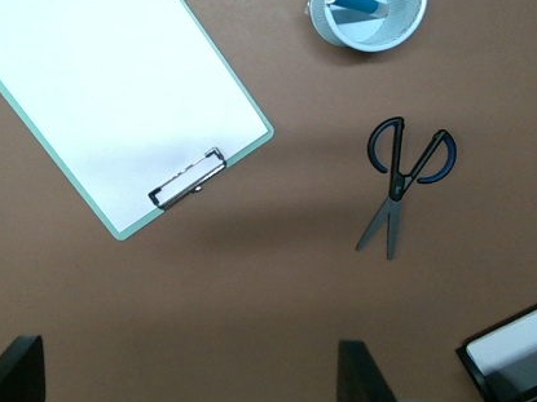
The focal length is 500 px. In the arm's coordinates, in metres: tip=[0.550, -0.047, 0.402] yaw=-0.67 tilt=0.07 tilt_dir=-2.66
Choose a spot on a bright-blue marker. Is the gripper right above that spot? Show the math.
Bright-blue marker: pixel (355, 3)
Going straight down, the gripper lands at: (225, 158)
Offset right in the picture: about 0.120 m
Offset up in the picture: about 0.154 m
Picture right, in the arm's axes = (cos(yaw), sin(yaw)) = (cos(-0.67), sin(-0.67)) = (0.784, -0.621)
Picture up, in the arm's axes = (-sin(yaw), cos(yaw)) = (0.621, 0.784)
Move = offset right * picture right + offset up * picture up = 0.120 * (0.784, -0.621) + 0.154 * (0.621, 0.784) = (0.190, 0.046) m
New position = tip + move = (0.550, -0.047) + (0.190, 0.046) = (0.740, -0.001) m
Distance to move = sqrt(0.190^2 + 0.046^2) = 0.195 m
Lined up (within 0.02 m)? 0.195 >= 0.02, so no
